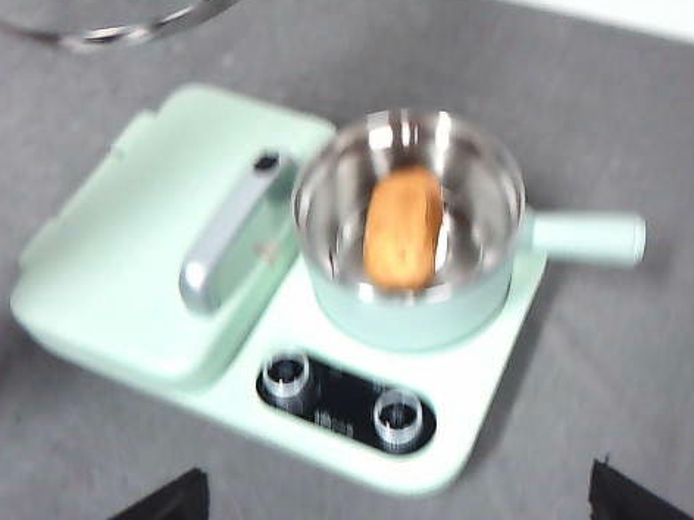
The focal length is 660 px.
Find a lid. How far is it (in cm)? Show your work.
Location: (97, 291)
Endpoints: (90, 366), (254, 101)
Span in pixels = sqrt((254 - 90)**2 + (366 - 101)**2) = 312 px
Actual span ~ 25.2 cm
Distance = focal length * actual span / span in pixels = 660 * 25.2 / 312 = 53.3 cm
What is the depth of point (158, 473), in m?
0.51
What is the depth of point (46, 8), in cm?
77.9
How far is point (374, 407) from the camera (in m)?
0.46
